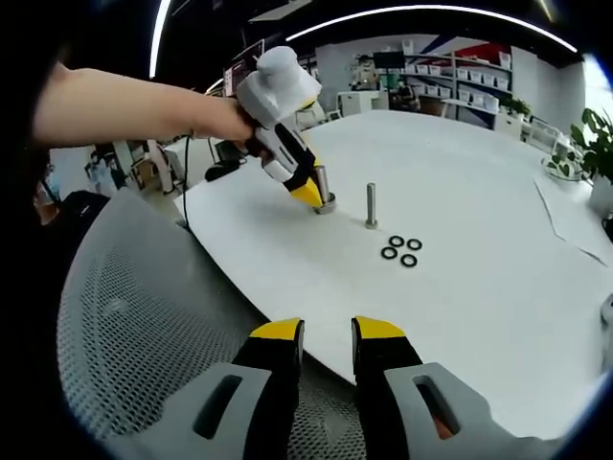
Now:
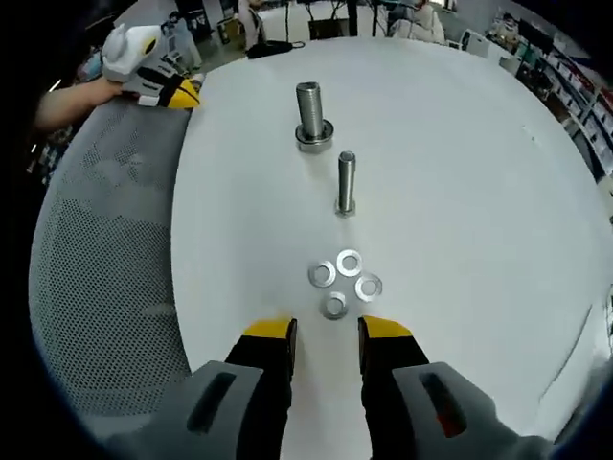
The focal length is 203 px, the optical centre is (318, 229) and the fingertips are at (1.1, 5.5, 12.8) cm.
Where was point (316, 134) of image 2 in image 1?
[326, 200]
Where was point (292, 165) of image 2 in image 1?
[322, 222]
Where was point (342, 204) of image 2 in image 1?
[371, 219]
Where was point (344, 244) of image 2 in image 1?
[388, 239]
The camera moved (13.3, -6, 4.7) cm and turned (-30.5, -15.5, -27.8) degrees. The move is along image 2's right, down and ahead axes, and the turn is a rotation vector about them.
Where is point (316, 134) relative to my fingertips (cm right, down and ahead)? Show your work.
Match in image 1: (326, 200)
Lens distortion: small
With the camera's turn undone = (326, 200) rotated by (30.5, 15.5, 27.8) degrees = (441, 92)
Disparity in x = 441 - 316 = 125 px
Pixels from centre = 441 - 318 = 123 px
Depth = (focal length * move right - pixels from centre * move ahead) / disparity = (203 * 13.3 - 123 * 4.7) / 125 = (2699.9 - 578.1) / 125 = 2121.8 / 125 = 17.0 cm
Right of the camera ~ -0.2 cm
Down from the camera ~ -8.6 cm
From the fingertips = (right, down, depth) - fingertips = (-0.2, -8.6, 17.0) - (1.1, 5.5, 12.8) = (-1.3, -14.1, 4.2) cm
Between the fingers? no
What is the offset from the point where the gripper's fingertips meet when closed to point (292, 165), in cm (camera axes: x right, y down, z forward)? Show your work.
Match in image 1: (322, 222)
Lens distortion: small
With the camera's turn undone = (322, 222) rotated by (30.5, 15.5, 27.8) degrees = (418, 120)
Disparity in x = 418 - 292 = 126 px
Pixels from centre = 418 - 318 = 100 px
Depth = (focal length * move right - pixels from centre * move ahead) / disparity = (203 * 13.3 - 100 * 4.7) / 126 = (2699.9 - 470) / 126 = 2229.9 / 126 = 17.7 cm
Right of the camera ~ -2.4 cm
Down from the camera ~ -5.8 cm
From the fingertips = (right, down, depth) - fingertips = (-2.4, -5.8, 17.7) - (1.1, 5.5, 12.8) = (-3.5, -11.3, 4.9) cm
Between the fingers? no
